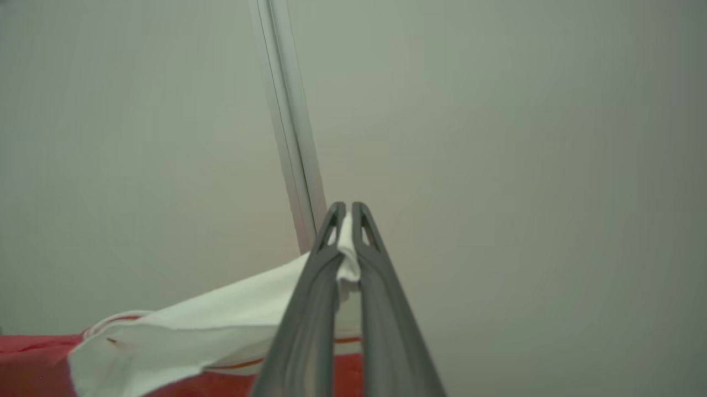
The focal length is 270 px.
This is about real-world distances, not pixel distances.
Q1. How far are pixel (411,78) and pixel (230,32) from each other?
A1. It comes to 14.4in.

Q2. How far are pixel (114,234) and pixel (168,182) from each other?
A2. It comes to 7.8in.

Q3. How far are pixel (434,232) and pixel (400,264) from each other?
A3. It comes to 3.4in.

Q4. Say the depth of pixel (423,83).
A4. 18.8in.

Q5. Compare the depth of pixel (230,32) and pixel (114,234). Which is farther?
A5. I'd go with pixel (114,234).

